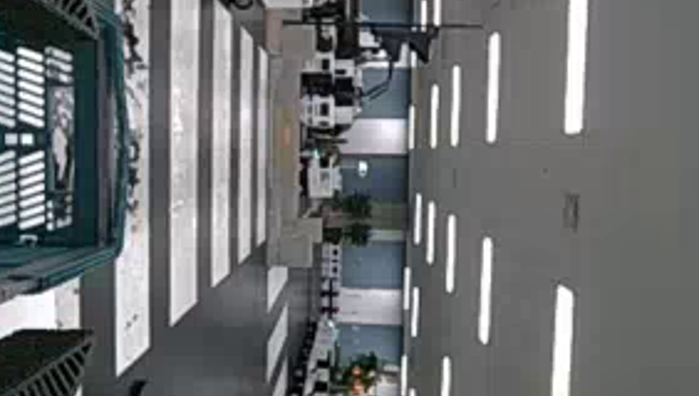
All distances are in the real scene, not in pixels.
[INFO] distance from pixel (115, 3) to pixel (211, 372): 3.0 m
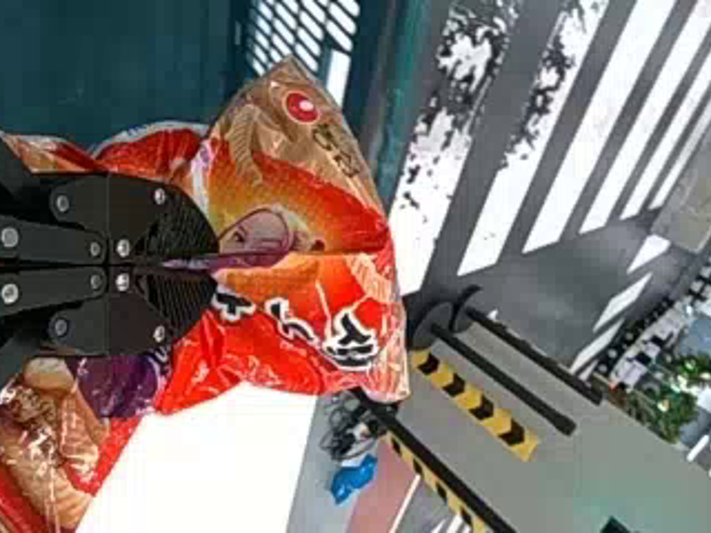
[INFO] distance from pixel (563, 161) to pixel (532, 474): 1.7 m
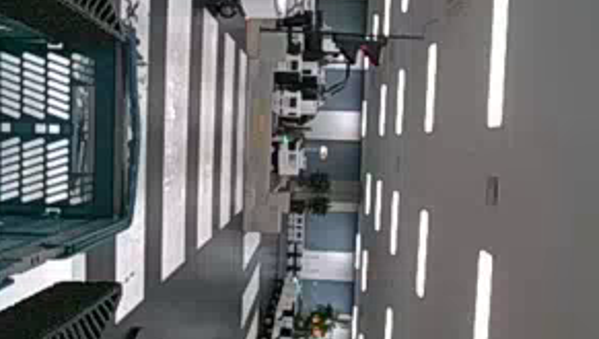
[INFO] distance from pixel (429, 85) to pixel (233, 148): 2.9 m
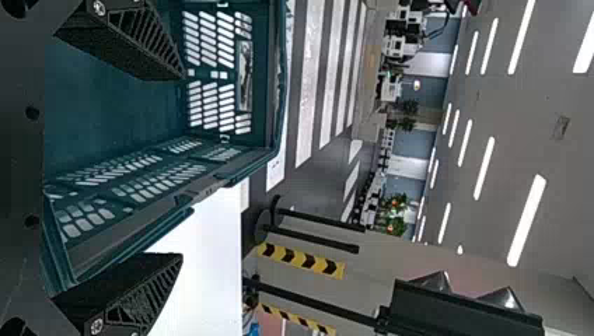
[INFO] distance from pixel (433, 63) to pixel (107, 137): 14.7 m
